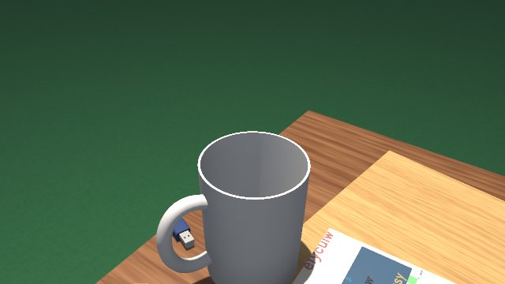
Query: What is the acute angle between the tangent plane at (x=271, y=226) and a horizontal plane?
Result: Approximately 90 deg
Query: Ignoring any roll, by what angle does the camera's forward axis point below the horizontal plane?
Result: Approximately 34 deg
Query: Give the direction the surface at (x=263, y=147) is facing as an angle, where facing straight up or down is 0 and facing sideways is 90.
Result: Approximately 90 deg
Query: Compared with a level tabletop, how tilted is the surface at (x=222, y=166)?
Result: Approximately 90 deg
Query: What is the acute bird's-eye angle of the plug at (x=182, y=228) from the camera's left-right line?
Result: Approximately 56 deg
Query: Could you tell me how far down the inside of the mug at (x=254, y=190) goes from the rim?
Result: Approximately 92 mm
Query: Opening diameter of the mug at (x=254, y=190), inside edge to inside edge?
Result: Approximately 71 mm
